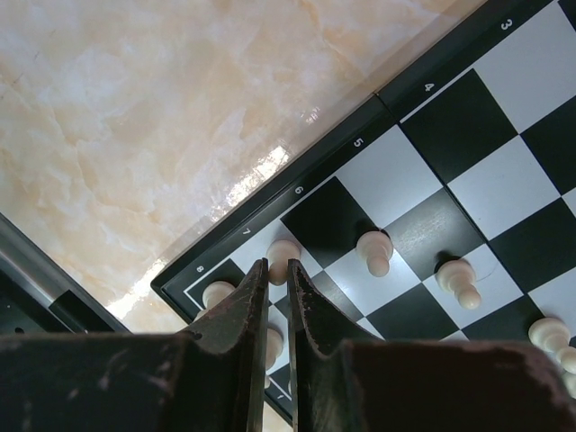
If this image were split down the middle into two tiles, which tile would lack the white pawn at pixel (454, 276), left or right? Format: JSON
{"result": "left"}

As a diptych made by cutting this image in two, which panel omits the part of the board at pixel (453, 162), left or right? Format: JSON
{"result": "left"}

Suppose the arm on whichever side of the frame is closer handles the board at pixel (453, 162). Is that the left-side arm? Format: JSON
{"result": "no"}

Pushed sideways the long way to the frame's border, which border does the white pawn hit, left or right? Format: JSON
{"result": "left"}

